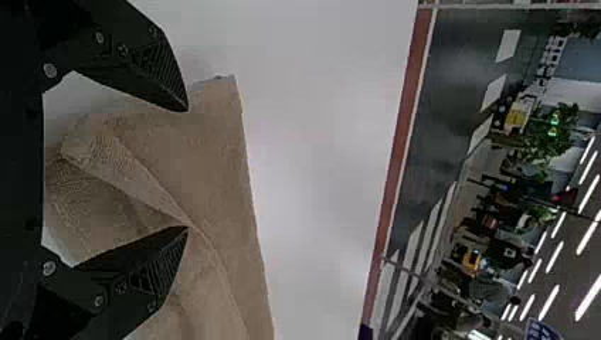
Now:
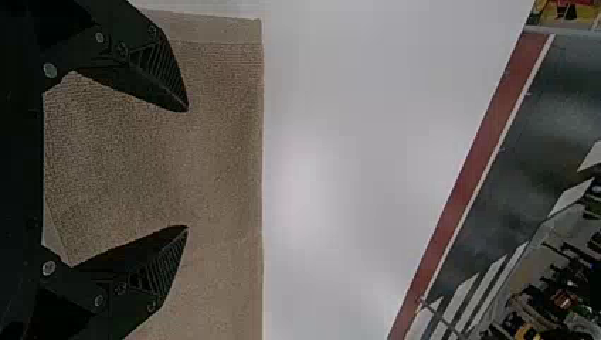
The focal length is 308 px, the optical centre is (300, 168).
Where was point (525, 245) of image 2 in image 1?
[454, 185]
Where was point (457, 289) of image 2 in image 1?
[409, 239]
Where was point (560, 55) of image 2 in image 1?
[447, 18]
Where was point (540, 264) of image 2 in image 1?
[469, 197]
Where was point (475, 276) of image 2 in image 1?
[421, 224]
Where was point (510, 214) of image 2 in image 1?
[438, 162]
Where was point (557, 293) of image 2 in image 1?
[485, 218]
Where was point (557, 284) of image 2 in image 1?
[484, 210]
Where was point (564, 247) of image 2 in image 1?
[483, 178]
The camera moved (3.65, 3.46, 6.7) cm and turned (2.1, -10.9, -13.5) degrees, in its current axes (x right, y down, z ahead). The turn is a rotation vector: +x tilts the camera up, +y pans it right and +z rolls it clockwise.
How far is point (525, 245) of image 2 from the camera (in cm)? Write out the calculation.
Match in image 1: (454, 185)
Lens distortion: small
Without the rotation = (454, 185) rotated by (-2.1, 10.9, 13.5) degrees = (525, 247)
Shift in y = 247 − 245 = 2 px, too small to triangulate
Estimated depth ≈ 530.3 cm
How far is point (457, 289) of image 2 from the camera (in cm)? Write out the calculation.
Match in image 1: (409, 239)
Lens distortion: small
Without the rotation = (409, 239) rotated by (-2.1, 10.9, 13.5) degrees = (458, 291)
Shift in y = 291 − 289 = 2 px, too small to triangulate
Estimated depth ≈ 406.6 cm
